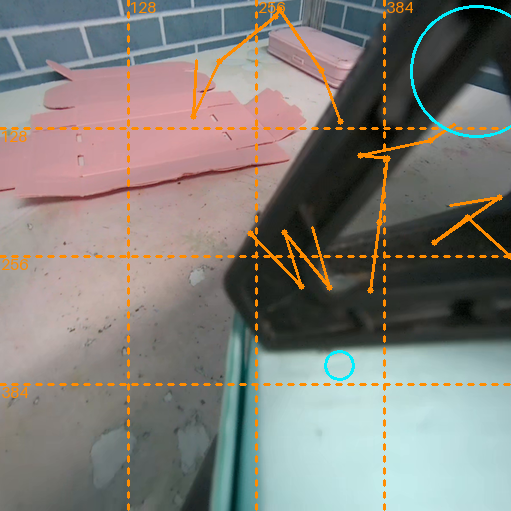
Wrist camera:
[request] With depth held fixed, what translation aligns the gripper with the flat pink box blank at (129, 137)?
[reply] 12.6 cm to the left and 7.7 cm up
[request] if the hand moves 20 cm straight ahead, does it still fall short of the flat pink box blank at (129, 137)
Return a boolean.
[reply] true
